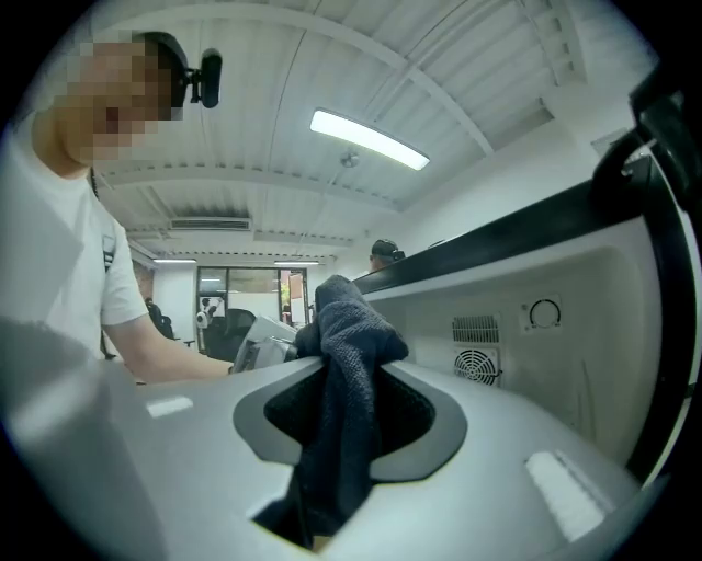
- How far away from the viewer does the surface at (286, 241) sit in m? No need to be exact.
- 3.7 meters
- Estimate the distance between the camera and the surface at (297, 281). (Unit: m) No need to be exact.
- 4.6 meters
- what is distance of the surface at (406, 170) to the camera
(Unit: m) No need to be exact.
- 2.1 meters
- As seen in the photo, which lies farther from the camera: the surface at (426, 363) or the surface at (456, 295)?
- the surface at (426, 363)
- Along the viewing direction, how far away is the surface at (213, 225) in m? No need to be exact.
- 2.2 meters
